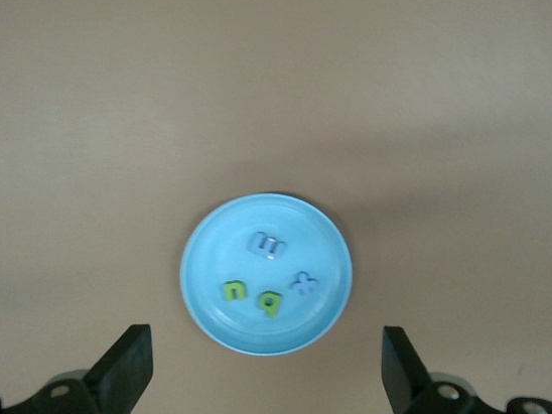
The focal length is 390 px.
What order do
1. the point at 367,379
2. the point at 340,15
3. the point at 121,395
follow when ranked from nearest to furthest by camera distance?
1. the point at 121,395
2. the point at 340,15
3. the point at 367,379

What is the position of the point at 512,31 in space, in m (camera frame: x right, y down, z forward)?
(0.286, -0.213, 0.455)

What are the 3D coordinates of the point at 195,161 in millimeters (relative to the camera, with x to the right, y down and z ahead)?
(-94, -54, 463)

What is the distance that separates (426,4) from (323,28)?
4.95 inches

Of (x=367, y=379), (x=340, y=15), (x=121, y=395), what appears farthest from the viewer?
(x=367, y=379)

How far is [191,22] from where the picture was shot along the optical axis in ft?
1.433

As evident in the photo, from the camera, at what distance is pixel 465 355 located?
52.5 cm

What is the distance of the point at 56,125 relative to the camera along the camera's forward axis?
1.470 ft

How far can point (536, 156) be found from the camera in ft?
1.585

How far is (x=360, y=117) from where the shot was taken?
464mm

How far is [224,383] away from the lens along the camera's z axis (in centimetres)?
51.3

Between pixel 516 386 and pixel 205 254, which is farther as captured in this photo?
pixel 516 386

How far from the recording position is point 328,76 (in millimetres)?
454

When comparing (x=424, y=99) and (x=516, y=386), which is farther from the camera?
(x=516, y=386)

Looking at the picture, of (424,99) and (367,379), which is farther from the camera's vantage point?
(367,379)

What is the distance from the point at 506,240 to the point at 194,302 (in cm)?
40.6

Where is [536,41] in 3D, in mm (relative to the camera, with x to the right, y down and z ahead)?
(319, -202, 458)

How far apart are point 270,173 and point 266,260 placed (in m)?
0.106

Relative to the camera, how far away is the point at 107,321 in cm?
49.0

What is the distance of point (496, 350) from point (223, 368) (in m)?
0.372

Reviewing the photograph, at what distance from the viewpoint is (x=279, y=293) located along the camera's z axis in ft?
1.597

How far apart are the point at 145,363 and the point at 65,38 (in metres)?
0.417
